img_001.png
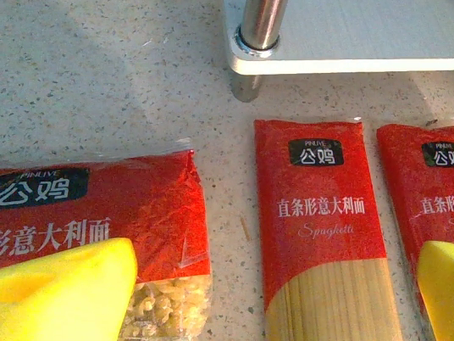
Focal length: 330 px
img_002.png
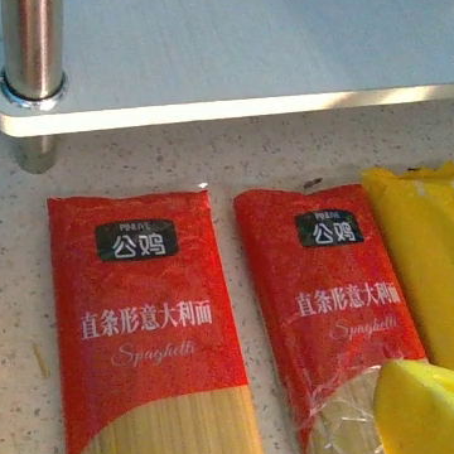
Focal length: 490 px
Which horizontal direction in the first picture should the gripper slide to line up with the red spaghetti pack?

Right.

